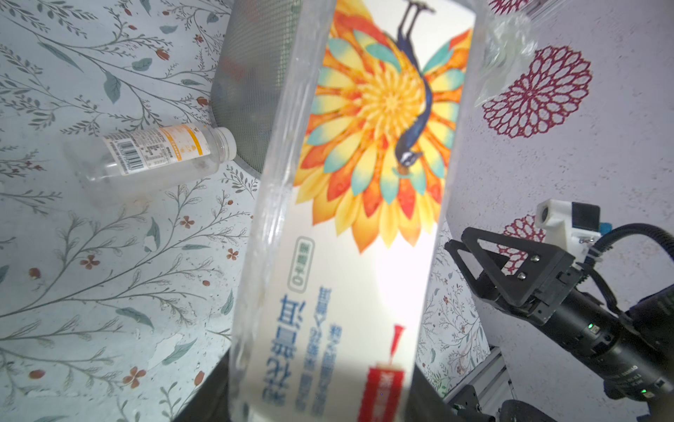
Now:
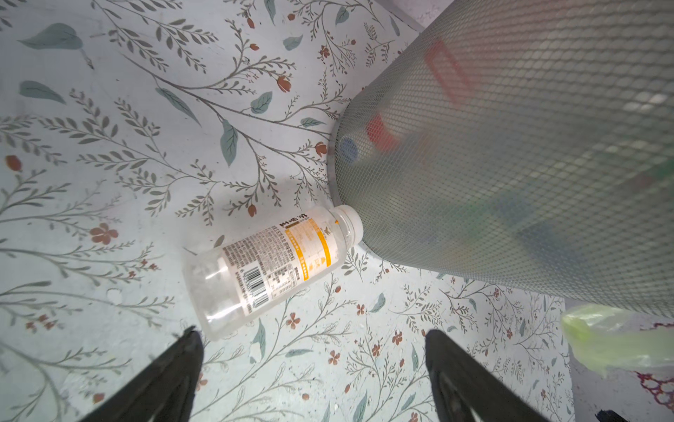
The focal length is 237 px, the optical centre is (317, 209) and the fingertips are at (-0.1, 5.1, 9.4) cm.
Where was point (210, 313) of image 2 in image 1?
[90, 176]
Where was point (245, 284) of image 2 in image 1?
[119, 150]
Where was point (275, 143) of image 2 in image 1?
[157, 93]
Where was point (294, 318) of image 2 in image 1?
[188, 220]
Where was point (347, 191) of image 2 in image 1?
[222, 121]
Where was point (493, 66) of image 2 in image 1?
out of view
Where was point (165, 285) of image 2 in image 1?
[52, 182]
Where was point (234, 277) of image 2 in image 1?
[109, 145]
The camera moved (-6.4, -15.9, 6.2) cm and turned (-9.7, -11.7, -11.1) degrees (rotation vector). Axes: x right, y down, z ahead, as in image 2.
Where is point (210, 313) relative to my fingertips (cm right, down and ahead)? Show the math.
Same point in image 1: (90, 176)
Lens distortion: small
With the camera's turn undone = (90, 176) rotated by (9.7, 11.7, 11.1) degrees = (173, 107)
Parallax in y = 107 - 313 = -206 px
Pixels from centre = 107 - 209 = -102 px
Depth = (focal length * move down - pixels from centre * move ahead) / parallax = (237 * (-15.9) - (-102) * 6.2) / (-206) = (-3768.3 - (-632.4)) / (-206) = -3135.9 / (-206) = 15.2 cm
Right of the camera ~ -6.9 cm
Down from the camera ~ 6.2 cm
From the fingertips = (right, down, depth) - fingertips = (-6.9, 6.2, 15.2) - (-0.1, 5.1, 9.4) = (-6.8, 1.1, 5.8) cm
Between the fingers? no
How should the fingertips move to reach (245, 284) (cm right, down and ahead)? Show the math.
Same point in image 1: (119, 150)
Lens distortion: small
With the camera's turn undone = (119, 150) rotated by (9.7, 11.7, 11.1) degrees = (197, 85)
Parallax in y = 85 - 284 = -199 px
Pixels from centre = 85 - 209 = -124 px
Depth = (focal length * move down - pixels from centre * move ahead) / parallax = (237 * (-15.9) - (-124) * 6.2) / (-199) = (-3768.3 - (-768.8)) / (-199) = -2999.5 / (-199) = 15.1 cm
Right of the camera ~ -4.6 cm
Down from the camera ~ 4.5 cm
From the fingertips = (right, down, depth) - fingertips = (-4.6, 4.5, 15.1) - (-0.1, 5.1, 9.4) = (-4.5, -0.6, 5.7) cm
Between the fingers? no
